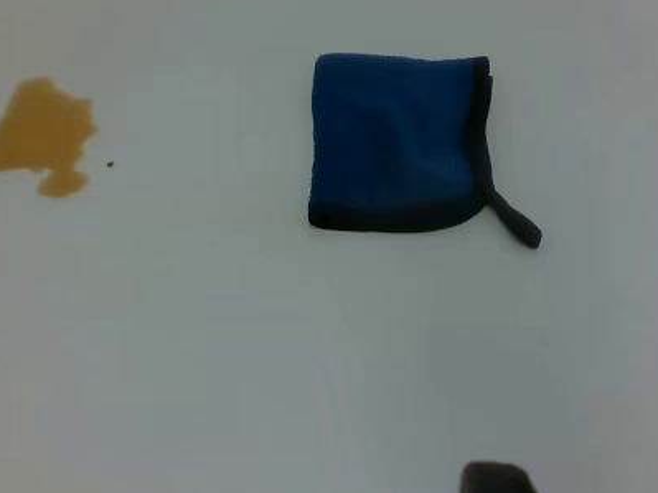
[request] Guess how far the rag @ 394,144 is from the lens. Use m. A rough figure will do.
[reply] That's 0.58 m.
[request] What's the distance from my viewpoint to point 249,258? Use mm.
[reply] Somewhere near 550 mm.
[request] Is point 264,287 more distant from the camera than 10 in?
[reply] Yes.
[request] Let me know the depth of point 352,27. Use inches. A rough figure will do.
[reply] Maybe 25 in.
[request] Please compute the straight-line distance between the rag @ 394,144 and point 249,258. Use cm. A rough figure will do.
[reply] Best guess: 11 cm.
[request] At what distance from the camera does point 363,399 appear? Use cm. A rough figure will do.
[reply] The depth is 50 cm.
